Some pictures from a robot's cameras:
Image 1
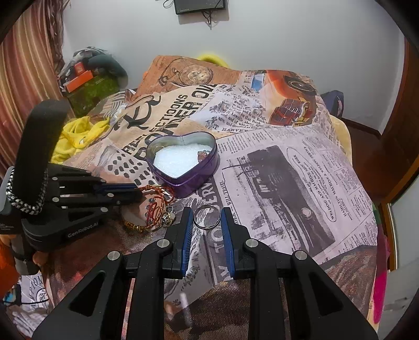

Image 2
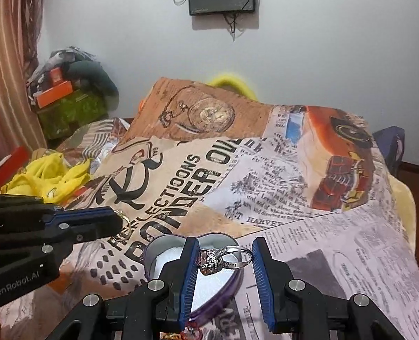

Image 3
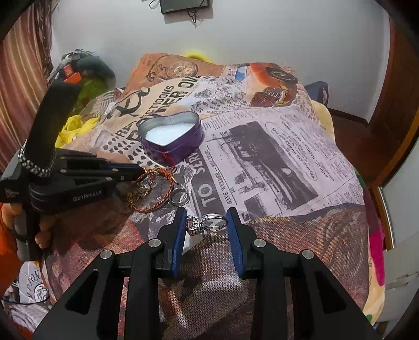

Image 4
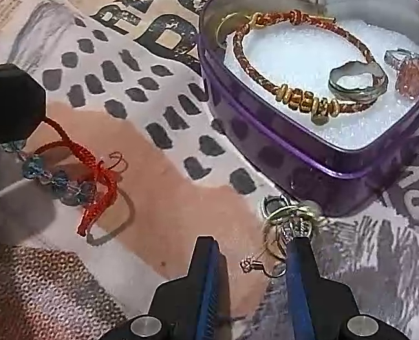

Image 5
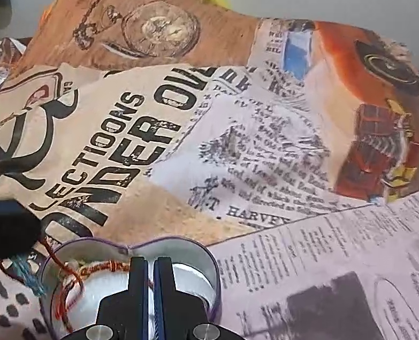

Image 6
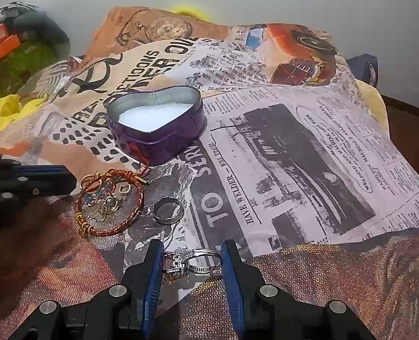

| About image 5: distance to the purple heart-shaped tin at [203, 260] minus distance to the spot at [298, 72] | -0.345 m |
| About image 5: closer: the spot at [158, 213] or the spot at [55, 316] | the spot at [55, 316] |
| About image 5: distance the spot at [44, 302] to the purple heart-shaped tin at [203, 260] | 0.092 m |
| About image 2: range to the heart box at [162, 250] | 0.224 m |
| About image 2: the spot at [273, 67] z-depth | 1.189 m |
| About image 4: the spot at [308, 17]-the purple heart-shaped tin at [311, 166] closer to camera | the purple heart-shaped tin at [311, 166] |
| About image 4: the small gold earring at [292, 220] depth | 0.130 m |
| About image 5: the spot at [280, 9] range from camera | 1.207 m |
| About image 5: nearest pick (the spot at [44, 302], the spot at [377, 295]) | the spot at [44, 302] |
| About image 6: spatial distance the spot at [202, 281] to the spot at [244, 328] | 0.063 m |
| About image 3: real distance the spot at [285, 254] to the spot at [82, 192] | 0.148 m |
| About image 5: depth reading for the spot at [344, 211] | 0.250 m |
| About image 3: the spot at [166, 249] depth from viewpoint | 0.076 m |
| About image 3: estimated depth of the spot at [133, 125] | 0.276 m |
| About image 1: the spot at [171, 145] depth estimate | 0.246 m |
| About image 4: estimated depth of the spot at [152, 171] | 0.140 m |
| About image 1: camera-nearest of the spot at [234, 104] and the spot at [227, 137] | the spot at [227, 137] |
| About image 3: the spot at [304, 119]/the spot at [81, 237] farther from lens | the spot at [304, 119] |
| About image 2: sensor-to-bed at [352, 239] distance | 0.220 m |
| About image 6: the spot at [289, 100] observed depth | 0.271 m |
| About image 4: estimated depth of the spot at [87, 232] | 0.118 m |
